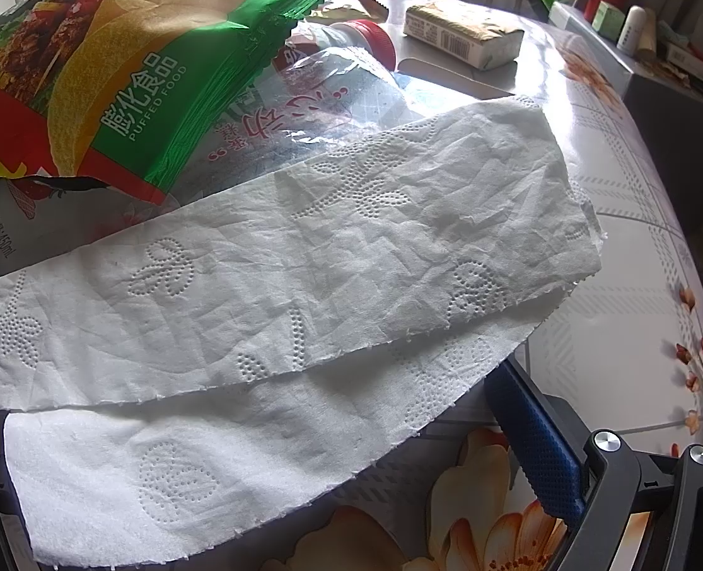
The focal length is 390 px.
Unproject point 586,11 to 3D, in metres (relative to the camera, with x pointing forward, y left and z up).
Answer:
(0.573, -0.524, 0.575)

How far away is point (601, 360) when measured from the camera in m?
0.117

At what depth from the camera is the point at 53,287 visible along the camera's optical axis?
75 mm

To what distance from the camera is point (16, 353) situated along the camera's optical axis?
67 millimetres

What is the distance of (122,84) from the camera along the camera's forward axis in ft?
0.247

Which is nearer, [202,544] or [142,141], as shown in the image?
[202,544]

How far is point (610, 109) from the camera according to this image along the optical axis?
21.3 centimetres

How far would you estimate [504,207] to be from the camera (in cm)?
8.9

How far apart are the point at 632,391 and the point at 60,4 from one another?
0.233m

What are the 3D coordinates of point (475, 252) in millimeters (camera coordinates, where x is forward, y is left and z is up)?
(86, -28, 7)

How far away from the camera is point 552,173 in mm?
92

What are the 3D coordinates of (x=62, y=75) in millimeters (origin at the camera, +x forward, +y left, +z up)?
(72, 78, 56)

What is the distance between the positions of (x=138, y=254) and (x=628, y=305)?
0.167 metres

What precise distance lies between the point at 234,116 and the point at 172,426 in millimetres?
92

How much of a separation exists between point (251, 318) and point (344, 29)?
14.2 centimetres

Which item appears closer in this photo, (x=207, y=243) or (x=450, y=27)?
(x=207, y=243)

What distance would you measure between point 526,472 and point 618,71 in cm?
72.5

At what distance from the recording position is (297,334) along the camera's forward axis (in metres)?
0.077

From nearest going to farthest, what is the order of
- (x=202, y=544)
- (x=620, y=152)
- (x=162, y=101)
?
(x=202, y=544) < (x=162, y=101) < (x=620, y=152)

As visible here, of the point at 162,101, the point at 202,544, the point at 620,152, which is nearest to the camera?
the point at 202,544

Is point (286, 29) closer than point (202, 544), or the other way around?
point (202, 544)

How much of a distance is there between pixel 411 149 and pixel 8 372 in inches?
4.56

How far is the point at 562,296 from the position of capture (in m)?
0.087
